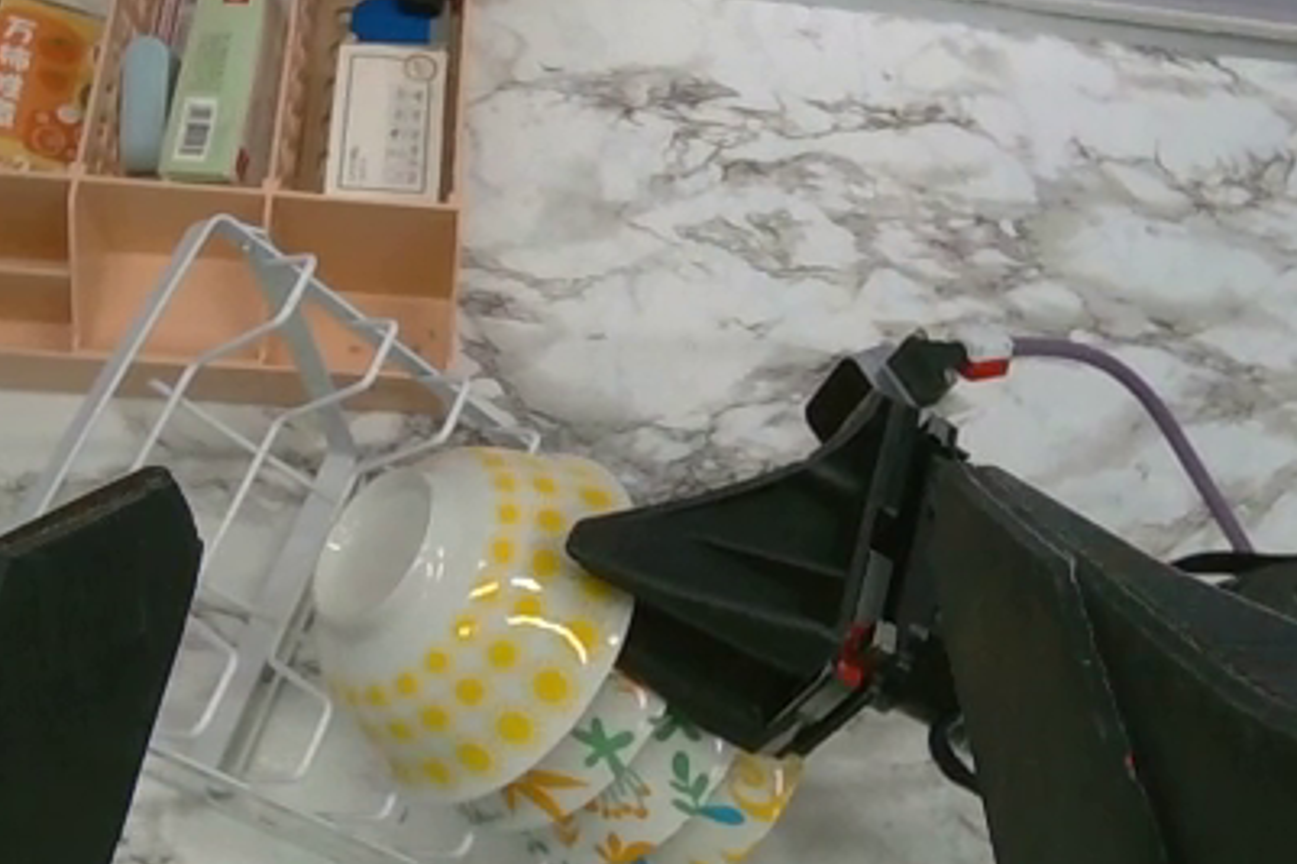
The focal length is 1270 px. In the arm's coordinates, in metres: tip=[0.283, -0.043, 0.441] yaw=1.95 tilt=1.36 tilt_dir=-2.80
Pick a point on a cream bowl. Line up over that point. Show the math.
Cream bowl: pixel (470, 642)
Where the gripper would land: (450, 801)
Error right in the image ≈ 0.002 m
Error up in the image ≈ 0.038 m
Image right, in the arm's axes = (cos(yaw), sin(yaw)) = (cos(1.95), sin(1.95)) = (-0.370, 0.929)
Image up, in the arm's axes = (-sin(yaw), cos(yaw)) = (-0.929, -0.370)
Move = error right * image right + error up * image up = 0.002 * (-0.370, 0.929) + 0.038 * (-0.929, -0.370) = (-0.036, -0.012) m
Target = tip + move = (0.283, -0.043) + (-0.036, -0.012) = (0.247, -0.055) m
Distance to move = sqrt((-0.036)^2 + (-0.012)^2) = 0.038 m
Lined up before moving (within 0.02 m)? 0.038 >= 0.02, so no
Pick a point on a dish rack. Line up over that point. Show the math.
Dish rack: pixel (257, 736)
Where the gripper would land: (450, 801)
Error right in the image ≈ -0.074 m
Error up in the image ≈ 0.046 m
Image right, in the arm's axes = (cos(yaw), sin(yaw)) = (cos(1.95), sin(1.95)) = (-0.370, 0.929)
Image up, in the arm's axes = (-sin(yaw), cos(yaw)) = (-0.929, -0.370)
Move = error right * image right + error up * image up = -0.074 * (-0.370, 0.929) + 0.046 * (-0.929, -0.370) = (-0.015, -0.086) m
Target = tip + move = (0.283, -0.043) + (-0.015, -0.086) = (0.268, -0.129) m
Distance to move = sqrt((-0.015)^2 + (-0.086)^2) = 0.087 m
Lined up before moving (within 0.02 m)? 0.087 >= 0.02, so no
